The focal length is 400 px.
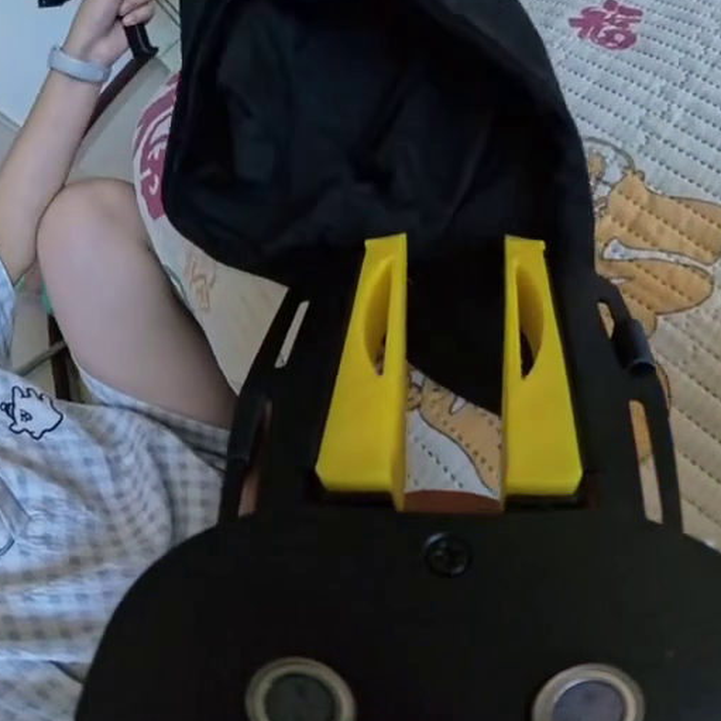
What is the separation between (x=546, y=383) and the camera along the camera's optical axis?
0.072 meters

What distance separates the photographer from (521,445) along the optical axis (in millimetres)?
66

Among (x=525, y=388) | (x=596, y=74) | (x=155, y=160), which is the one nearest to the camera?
(x=525, y=388)

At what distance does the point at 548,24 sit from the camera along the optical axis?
17.6 centimetres

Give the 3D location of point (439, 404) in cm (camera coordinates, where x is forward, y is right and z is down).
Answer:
(17.8, 3.4, 2.0)

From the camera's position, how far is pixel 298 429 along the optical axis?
0.076 m

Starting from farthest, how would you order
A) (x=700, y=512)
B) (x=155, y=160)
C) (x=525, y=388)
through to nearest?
(x=155, y=160), (x=700, y=512), (x=525, y=388)

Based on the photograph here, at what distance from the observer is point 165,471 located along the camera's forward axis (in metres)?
0.445

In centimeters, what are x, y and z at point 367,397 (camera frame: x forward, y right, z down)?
(7.8, 0.1, 0.7)

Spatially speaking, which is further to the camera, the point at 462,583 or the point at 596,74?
the point at 596,74

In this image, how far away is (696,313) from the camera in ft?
0.430

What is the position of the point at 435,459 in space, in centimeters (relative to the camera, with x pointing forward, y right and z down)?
(17.5, 3.1, 4.4)

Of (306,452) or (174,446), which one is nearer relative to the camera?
(306,452)

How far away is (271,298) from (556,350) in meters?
0.186

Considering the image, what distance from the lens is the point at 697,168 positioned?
131mm

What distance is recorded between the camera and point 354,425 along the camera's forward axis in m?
0.075

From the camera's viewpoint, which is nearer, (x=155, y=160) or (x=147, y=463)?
(x=155, y=160)

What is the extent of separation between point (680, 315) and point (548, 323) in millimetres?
110

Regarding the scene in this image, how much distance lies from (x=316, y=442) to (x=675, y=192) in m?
0.192

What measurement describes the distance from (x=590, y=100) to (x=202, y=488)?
0.532 m

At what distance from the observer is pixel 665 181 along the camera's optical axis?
0.141 metres

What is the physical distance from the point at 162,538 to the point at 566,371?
1.487 feet

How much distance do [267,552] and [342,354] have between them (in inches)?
1.67
